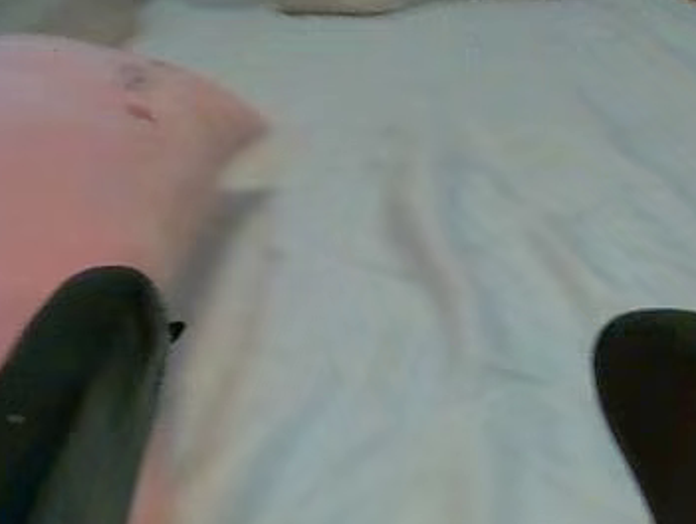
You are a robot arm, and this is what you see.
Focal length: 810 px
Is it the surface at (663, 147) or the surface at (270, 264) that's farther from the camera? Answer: The surface at (663, 147)
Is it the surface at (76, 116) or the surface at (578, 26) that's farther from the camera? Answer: The surface at (578, 26)
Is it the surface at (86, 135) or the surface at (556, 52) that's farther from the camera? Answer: The surface at (556, 52)
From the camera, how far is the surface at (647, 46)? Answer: About 88.5 centimeters
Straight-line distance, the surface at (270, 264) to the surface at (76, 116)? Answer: About 17.1 centimeters
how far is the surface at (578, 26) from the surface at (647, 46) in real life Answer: About 12.3 centimeters
